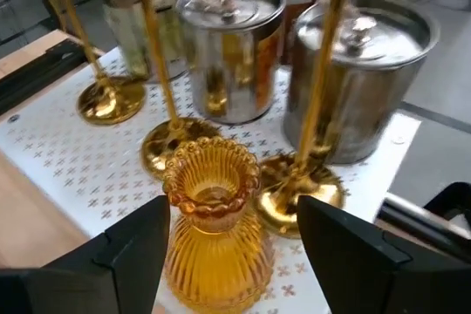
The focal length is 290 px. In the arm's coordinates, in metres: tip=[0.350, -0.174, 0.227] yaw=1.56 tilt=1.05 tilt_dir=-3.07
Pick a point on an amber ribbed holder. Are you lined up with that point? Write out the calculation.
Amber ribbed holder: pixel (219, 257)
Going straight down, the gripper lands at: (246, 247)
Error right in the image ≈ -0.014 m
Error up in the image ≈ -0.004 m
Image right, in the arm's axes = (cos(yaw), sin(yaw)) = (cos(1.56), sin(1.56)) = (0.011, 1.000)
Image up, in the arm's axes = (-sin(yaw), cos(yaw)) = (-1.000, 0.011)
Move = error right * image right + error up * image up = -0.014 * (0.011, 1.000) + (-0.004) * (-1.000, 0.011) = (0.004, -0.014) m
Target = tip + move = (0.350, -0.174) + (0.004, -0.014) = (0.354, -0.188) m
Length of the move = sqrt(0.004^2 + (-0.014)^2) = 0.015 m
Lined up (within 0.02 m)? 0.015 < 0.02, so yes
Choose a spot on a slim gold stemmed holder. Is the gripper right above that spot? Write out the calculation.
Slim gold stemmed holder: pixel (296, 175)
Going straight down, the gripper lands at: (246, 247)
Error right in the image ≈ 0.034 m
Error up in the image ≈ 0.051 m
Image right, in the arm's axes = (cos(yaw), sin(yaw)) = (cos(1.56), sin(1.56)) = (0.011, 1.000)
Image up, in the arm's axes = (-sin(yaw), cos(yaw)) = (-1.000, 0.011)
Move = error right * image right + error up * image up = 0.034 * (0.011, 1.000) + 0.051 * (-1.000, 0.011) = (-0.051, 0.035) m
Target = tip + move = (0.350, -0.174) + (-0.051, 0.035) = (0.299, -0.139) m
Length of the move = sqrt((-0.051)^2 + 0.035^2) = 0.062 m
Lined up (within 0.02 m)? 0.062 >= 0.02, so no
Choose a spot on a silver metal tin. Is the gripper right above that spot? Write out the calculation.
Silver metal tin: pixel (233, 34)
Going straight down, the gripper lands at: (246, 247)
Error right in the image ≈ 0.002 m
Error up in the image ≈ 0.122 m
Image right, in the arm's axes = (cos(yaw), sin(yaw)) = (cos(1.56), sin(1.56)) = (0.011, 1.000)
Image up, in the arm's axes = (-sin(yaw), cos(yaw)) = (-1.000, 0.011)
Move = error right * image right + error up * image up = 0.002 * (0.011, 1.000) + 0.122 * (-1.000, 0.011) = (-0.122, 0.003) m
Target = tip + move = (0.350, -0.174) + (-0.122, 0.003) = (0.228, -0.171) m
Length of the move = sqrt((-0.122)^2 + 0.003^2) = 0.122 m
Lined up (within 0.02 m)? 0.122 >= 0.02, so no
